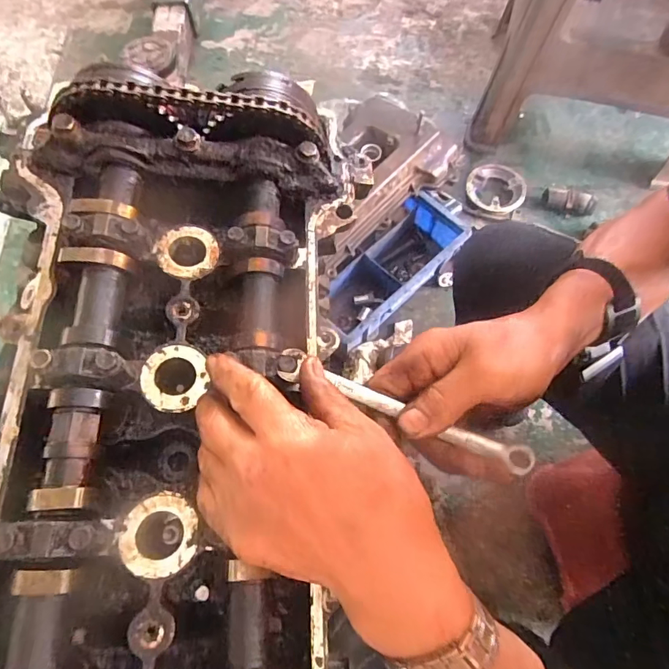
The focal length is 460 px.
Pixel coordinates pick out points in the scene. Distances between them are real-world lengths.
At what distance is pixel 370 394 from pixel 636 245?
0.235 meters

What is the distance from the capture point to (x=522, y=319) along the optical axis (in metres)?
0.275

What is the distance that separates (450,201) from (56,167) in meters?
0.770

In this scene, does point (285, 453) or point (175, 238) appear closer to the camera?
point (285, 453)

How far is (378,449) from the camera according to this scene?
0.216 metres

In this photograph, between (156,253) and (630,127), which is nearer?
(156,253)

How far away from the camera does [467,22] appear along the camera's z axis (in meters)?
1.157

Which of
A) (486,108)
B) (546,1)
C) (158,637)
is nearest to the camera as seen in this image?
(158,637)

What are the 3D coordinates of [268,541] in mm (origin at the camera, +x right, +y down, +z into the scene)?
(-29, 92, 203)

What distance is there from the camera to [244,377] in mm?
230

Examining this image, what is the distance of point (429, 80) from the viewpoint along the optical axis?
1092mm

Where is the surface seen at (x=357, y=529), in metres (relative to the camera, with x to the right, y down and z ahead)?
(0.010, 0.084, 0.198)

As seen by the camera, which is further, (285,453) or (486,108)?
(486,108)

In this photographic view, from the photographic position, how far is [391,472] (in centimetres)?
21.0

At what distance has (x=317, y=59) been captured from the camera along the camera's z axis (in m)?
1.137

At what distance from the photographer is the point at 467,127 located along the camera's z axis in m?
1.035

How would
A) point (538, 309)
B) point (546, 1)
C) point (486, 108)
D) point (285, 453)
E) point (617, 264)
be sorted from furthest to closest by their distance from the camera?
point (486, 108)
point (546, 1)
point (617, 264)
point (538, 309)
point (285, 453)

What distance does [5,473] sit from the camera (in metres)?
0.244

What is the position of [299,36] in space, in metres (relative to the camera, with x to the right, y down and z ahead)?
(-0.087, -0.750, 1.171)

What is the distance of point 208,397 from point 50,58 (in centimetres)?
137.4

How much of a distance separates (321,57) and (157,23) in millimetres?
381

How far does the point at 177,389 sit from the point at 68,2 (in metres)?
1.519

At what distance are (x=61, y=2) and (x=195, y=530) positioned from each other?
1.600 meters
